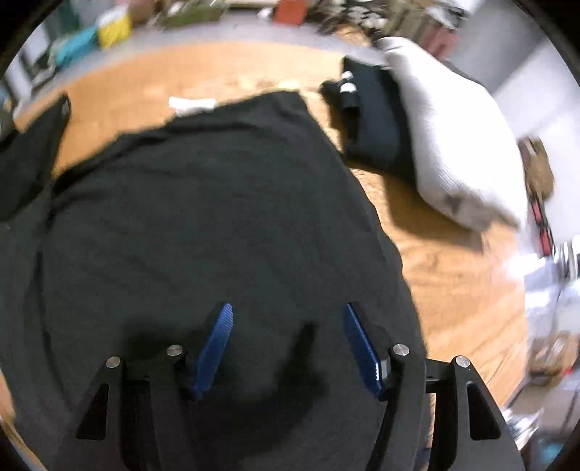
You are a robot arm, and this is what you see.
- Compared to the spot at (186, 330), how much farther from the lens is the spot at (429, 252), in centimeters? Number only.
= 8.0
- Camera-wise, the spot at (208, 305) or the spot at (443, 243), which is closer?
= spot at (208, 305)
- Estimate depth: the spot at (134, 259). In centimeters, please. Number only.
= 13.6
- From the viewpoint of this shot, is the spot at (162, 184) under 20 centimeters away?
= yes
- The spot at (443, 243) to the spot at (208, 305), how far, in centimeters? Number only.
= 25.4
